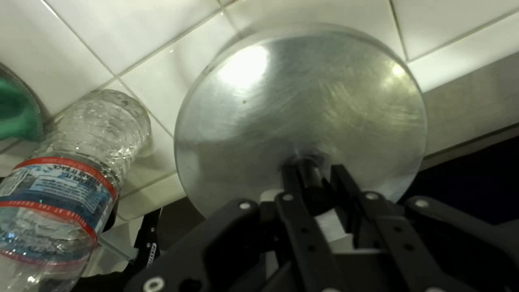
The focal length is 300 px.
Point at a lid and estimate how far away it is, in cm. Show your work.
Location: (300, 101)
Opposite edges: (175, 126), (424, 105)
Size in pixels = sqrt((424 - 175)^2 + (126 - 105)^2) = 250 px
Actual size: about 13.6 cm
Depth = focal length * actual size / size in pixels = 300 * 13.6 / 250 = 16.3 cm
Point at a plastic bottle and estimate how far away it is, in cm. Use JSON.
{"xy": [61, 195], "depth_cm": 17.8}
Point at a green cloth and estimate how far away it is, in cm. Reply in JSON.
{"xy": [16, 110], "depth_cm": 26.7}
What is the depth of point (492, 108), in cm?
136.5
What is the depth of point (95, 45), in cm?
24.3
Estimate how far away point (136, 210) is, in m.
0.372
